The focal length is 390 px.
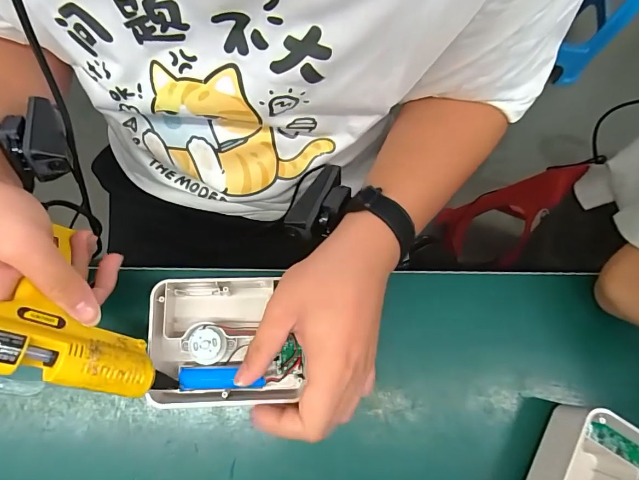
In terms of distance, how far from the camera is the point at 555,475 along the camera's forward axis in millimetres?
320

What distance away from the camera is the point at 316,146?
0.41 meters

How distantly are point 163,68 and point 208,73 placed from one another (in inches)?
1.44

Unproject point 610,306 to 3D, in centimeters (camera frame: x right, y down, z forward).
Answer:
(25.0, 5.8, 37.0)

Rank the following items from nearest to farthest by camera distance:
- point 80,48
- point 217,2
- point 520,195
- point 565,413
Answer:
point 217,2
point 80,48
point 565,413
point 520,195

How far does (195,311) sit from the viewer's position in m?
0.34

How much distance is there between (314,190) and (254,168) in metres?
0.10

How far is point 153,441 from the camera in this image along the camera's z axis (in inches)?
12.29

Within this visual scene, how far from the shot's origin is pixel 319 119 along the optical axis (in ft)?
1.23

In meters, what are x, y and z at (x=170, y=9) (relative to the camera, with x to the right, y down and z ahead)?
(-0.099, -0.152, 0.248)

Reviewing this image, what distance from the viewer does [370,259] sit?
299mm

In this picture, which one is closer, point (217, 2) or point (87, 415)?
point (217, 2)

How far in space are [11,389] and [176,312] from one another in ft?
0.50

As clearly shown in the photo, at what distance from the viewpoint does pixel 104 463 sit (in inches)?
11.83

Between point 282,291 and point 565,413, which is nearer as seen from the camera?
point 282,291

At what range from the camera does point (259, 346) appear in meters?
0.29

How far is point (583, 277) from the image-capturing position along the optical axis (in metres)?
0.40

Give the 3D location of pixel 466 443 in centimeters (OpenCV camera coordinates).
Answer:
(12.2, 17.3, 34.7)

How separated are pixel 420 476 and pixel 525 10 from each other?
356mm

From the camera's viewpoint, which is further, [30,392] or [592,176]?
[592,176]

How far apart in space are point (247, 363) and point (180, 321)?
0.268ft

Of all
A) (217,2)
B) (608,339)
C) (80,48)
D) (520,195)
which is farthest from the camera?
(520,195)

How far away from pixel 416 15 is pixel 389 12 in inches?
0.72
